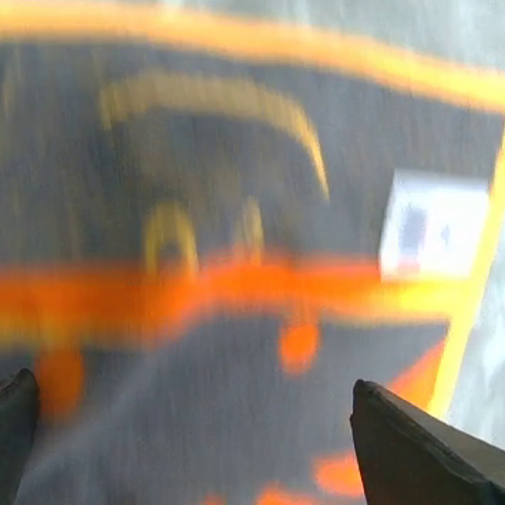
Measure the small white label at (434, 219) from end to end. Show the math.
Actual span ≈ 3.8 cm
Opposite edges: (425, 278), (441, 176)
Span in the image = √((441 - 425)² + (278 - 176)²) = 103 px
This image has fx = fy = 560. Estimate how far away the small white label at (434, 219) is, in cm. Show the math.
Distance = focal length · actual span / span in the image = 560 · 3.8 / 103 = 20.7 cm
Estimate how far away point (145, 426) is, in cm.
18.6
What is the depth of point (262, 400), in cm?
20.2
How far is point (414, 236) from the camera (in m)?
0.20
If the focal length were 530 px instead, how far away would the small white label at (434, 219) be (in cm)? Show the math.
Distance = focal length · actual span / span in the image = 530 · 3.8 / 103 = 19.6 cm
